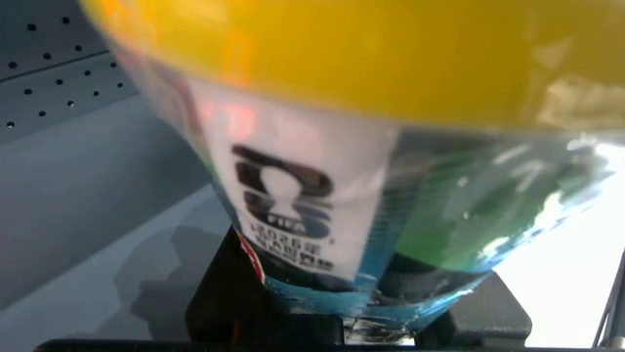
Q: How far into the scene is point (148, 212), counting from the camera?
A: 275 millimeters
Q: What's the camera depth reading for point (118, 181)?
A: 288 millimeters
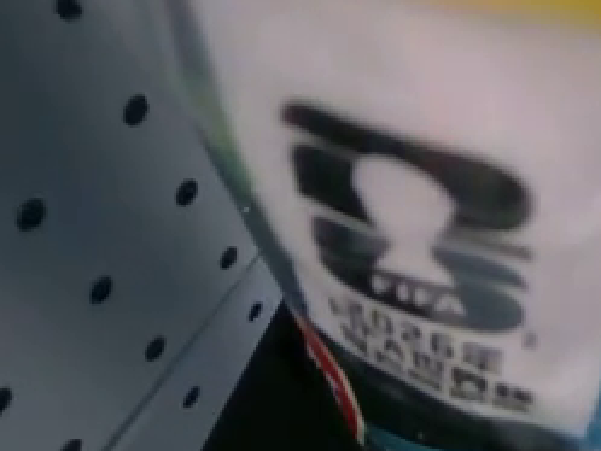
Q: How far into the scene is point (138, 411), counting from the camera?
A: 183 millimeters
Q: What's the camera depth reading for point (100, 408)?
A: 174 millimeters
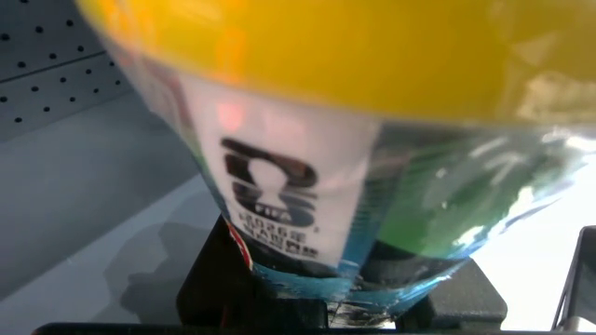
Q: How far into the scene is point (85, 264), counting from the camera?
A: 236 millimeters
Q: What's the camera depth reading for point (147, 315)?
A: 221 millimeters
